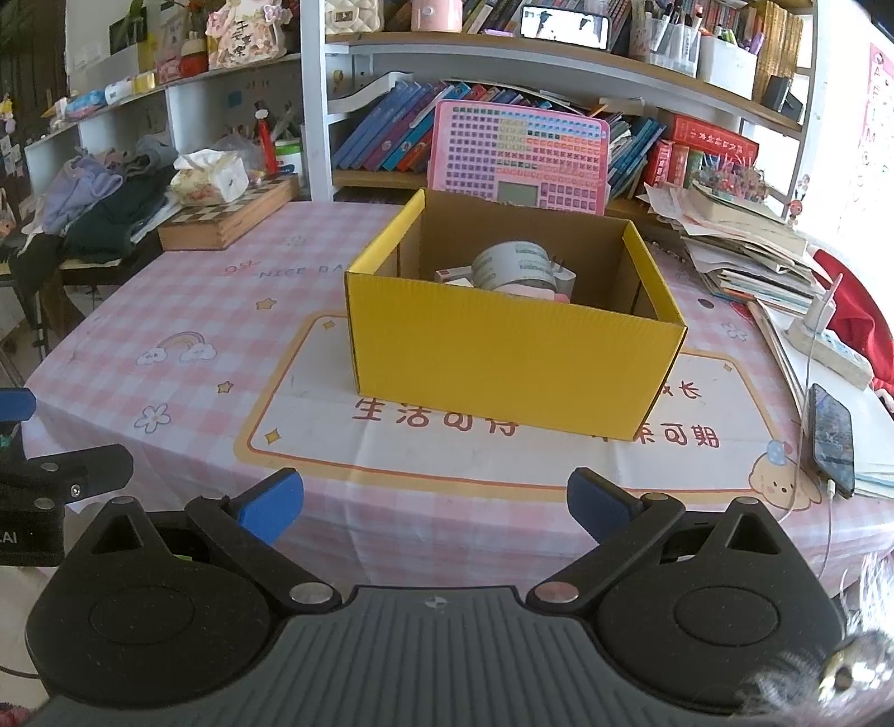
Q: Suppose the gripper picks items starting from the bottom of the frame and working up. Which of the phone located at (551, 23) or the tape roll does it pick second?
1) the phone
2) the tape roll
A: 1
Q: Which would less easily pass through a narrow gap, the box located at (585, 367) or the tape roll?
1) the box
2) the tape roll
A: 1
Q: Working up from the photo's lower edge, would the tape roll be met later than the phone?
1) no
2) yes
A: 1
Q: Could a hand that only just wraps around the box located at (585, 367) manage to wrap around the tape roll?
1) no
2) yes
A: 2
